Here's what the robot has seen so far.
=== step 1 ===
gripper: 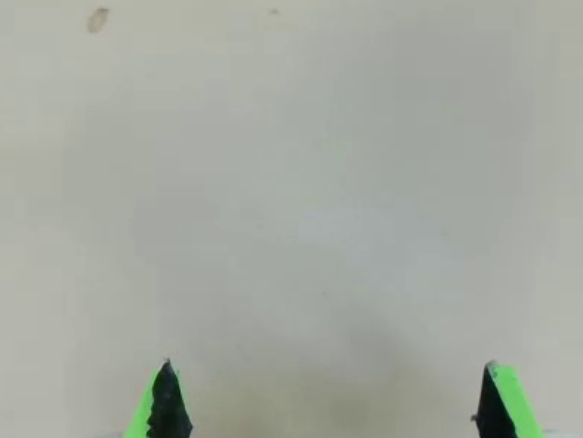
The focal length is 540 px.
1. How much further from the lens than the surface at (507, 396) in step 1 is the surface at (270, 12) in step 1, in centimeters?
16.0 centimeters.
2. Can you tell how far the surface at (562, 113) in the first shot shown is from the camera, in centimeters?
27.9 centimeters.
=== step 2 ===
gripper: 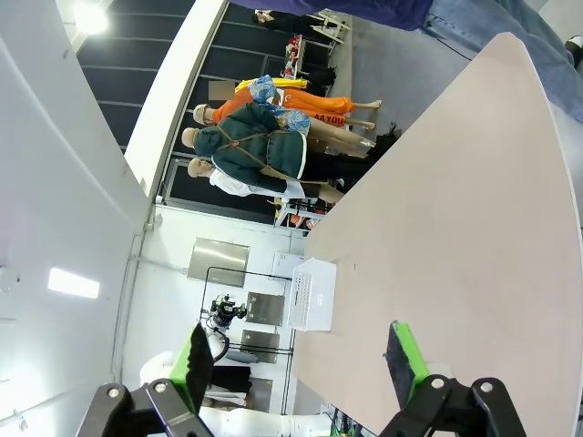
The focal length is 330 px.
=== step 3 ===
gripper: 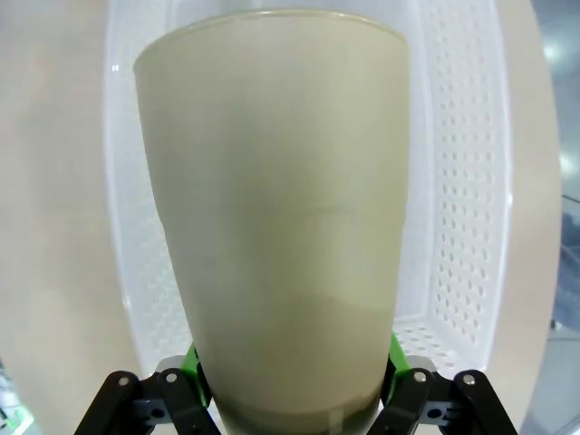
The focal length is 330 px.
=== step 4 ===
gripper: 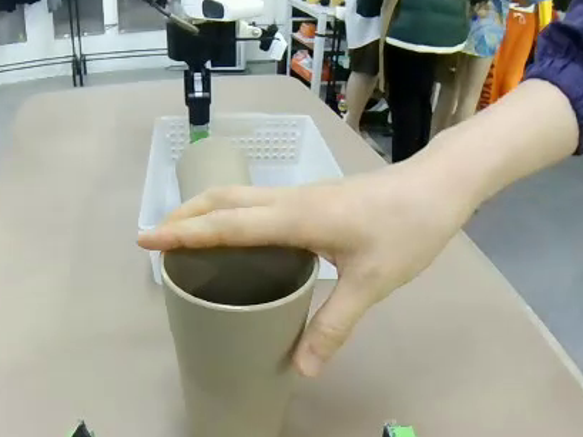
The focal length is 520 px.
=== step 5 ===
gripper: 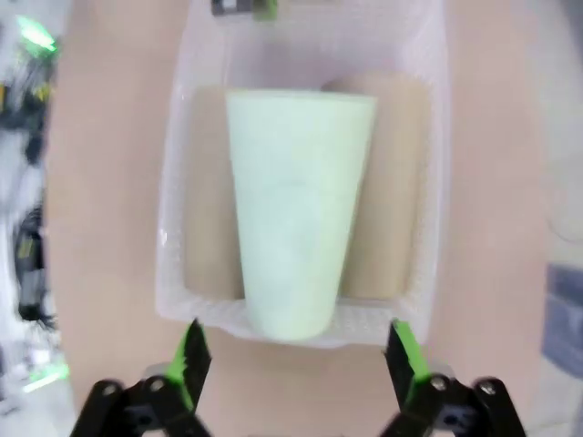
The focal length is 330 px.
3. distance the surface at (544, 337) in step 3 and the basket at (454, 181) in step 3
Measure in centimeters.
23.3 centimeters.
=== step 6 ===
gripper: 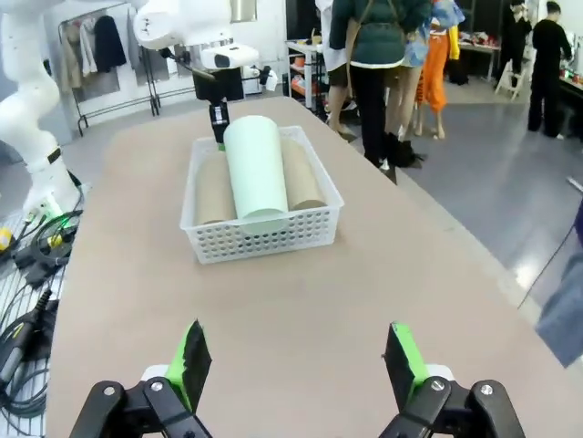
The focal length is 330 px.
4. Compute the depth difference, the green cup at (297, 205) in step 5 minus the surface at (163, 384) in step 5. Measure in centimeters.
7.2 centimeters.
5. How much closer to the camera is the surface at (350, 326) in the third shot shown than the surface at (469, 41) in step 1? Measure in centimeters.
20.1 centimeters.
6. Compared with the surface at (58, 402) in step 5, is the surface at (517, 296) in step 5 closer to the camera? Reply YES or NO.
YES.
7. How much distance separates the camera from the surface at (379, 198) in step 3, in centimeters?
7.4 centimeters.
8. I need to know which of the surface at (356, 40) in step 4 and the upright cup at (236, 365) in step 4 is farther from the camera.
The surface at (356, 40) in step 4.
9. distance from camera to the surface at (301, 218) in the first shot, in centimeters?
25.8 centimeters.
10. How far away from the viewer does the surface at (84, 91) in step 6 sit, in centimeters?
320.4 centimeters.
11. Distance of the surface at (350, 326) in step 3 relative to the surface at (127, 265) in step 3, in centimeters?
19.2 centimeters.
